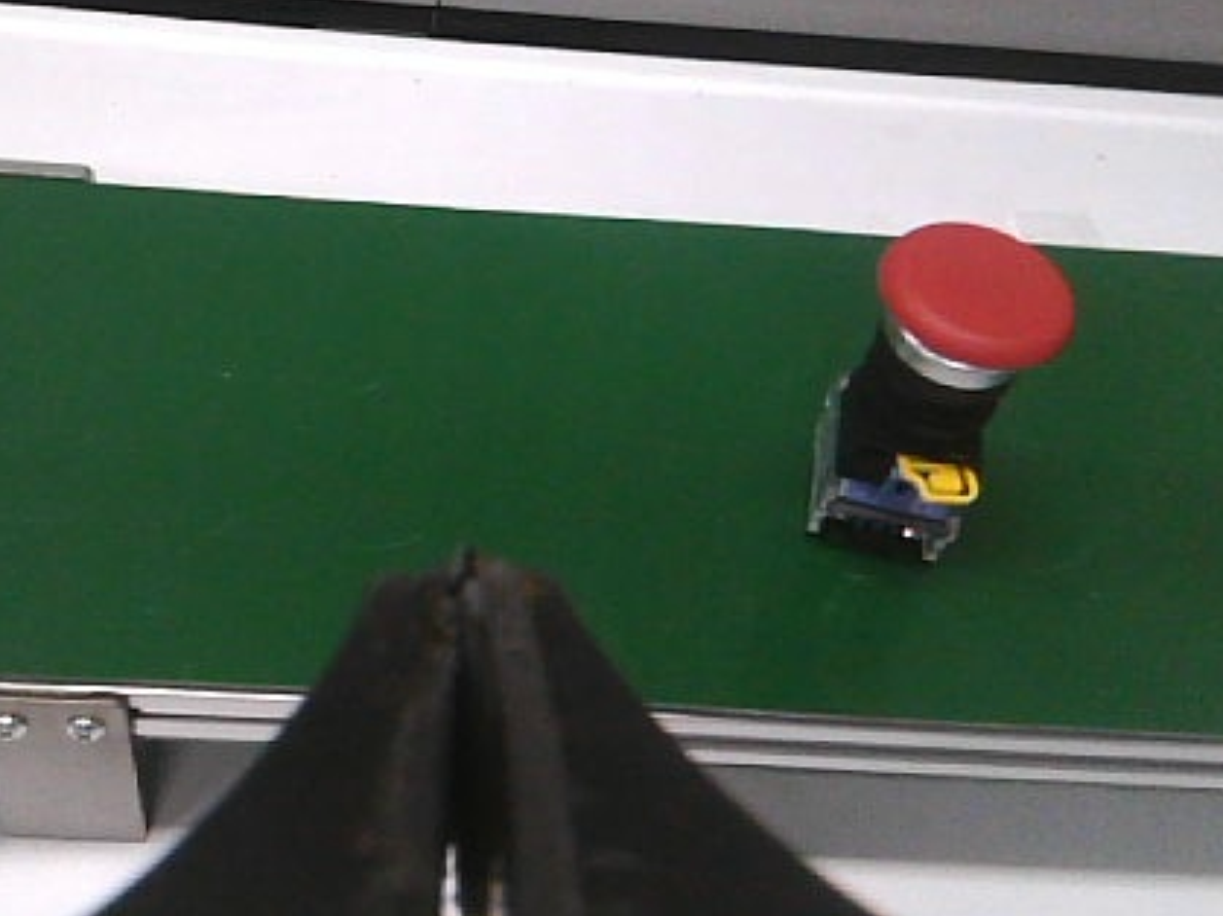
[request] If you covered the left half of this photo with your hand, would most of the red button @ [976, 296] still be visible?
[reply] yes
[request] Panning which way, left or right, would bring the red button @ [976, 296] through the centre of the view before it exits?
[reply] right
